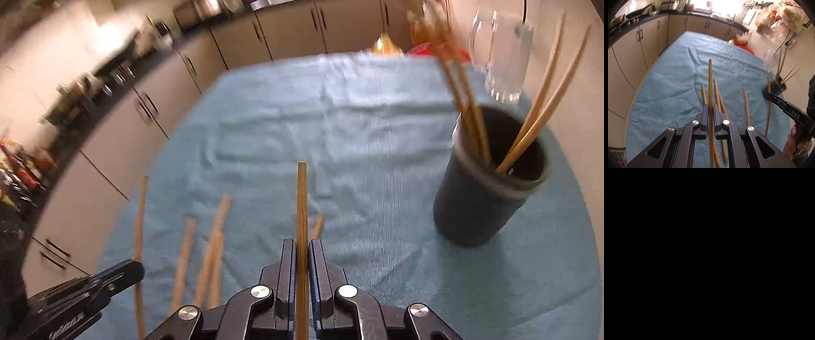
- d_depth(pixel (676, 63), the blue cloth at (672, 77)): 3.3 cm.
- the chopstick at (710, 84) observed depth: 15.2 cm.
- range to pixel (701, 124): 7.5 cm.
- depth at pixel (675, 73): 21.3 cm.
